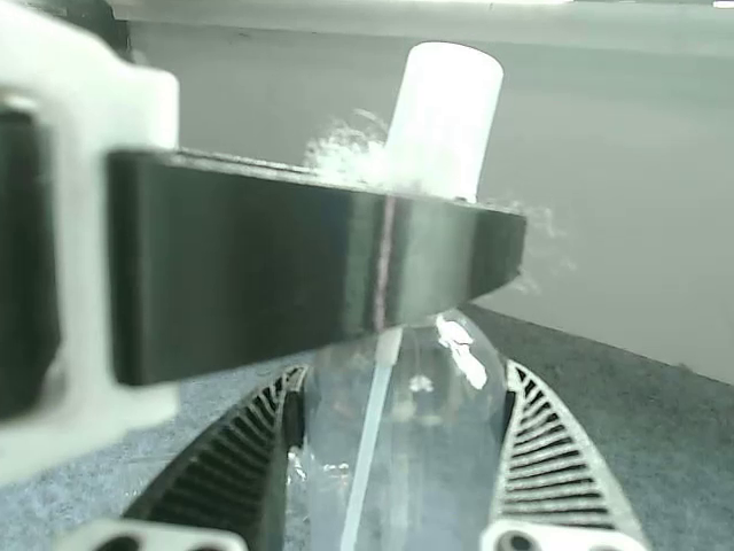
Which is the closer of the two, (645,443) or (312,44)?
(645,443)

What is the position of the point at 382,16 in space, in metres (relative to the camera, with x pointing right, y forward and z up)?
(0.002, 0.438, 0.219)

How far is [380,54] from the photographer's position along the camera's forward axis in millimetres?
477

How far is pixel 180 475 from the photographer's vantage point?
0.276ft

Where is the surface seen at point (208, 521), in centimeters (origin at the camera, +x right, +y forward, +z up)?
(-2.6, 8.0, -3.8)

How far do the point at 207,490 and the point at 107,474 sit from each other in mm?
261

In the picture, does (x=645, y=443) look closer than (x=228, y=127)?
Yes

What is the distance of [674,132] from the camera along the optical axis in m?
0.377

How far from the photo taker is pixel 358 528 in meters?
0.111

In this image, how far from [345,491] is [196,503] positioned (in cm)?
3.8

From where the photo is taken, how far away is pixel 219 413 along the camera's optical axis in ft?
1.146

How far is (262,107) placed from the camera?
57.4cm

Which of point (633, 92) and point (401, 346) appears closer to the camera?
point (401, 346)

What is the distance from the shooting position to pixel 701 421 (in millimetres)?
367

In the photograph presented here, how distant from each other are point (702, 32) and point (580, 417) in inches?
10.55

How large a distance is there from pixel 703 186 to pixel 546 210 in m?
0.116

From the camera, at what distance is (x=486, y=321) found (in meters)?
0.488

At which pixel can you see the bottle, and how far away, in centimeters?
[412, 435], 10.3 centimeters
